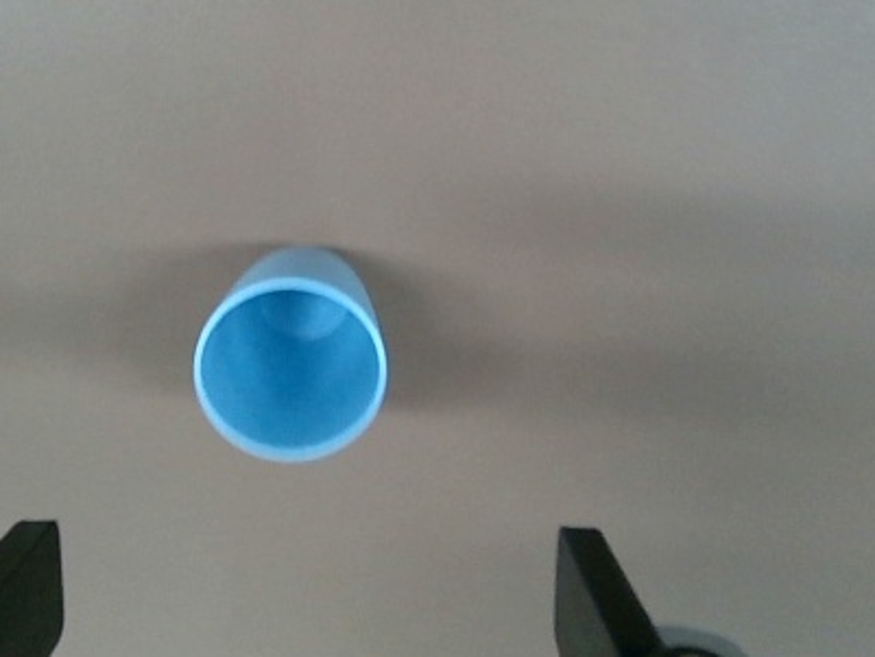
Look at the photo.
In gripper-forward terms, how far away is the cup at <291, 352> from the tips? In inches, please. 10.8 in
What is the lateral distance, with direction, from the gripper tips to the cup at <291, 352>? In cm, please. Left: 2.9 cm
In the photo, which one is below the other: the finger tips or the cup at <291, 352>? The finger tips
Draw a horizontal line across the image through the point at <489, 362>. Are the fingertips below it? Yes
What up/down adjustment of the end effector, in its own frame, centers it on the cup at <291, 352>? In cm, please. Down: 3.2 cm
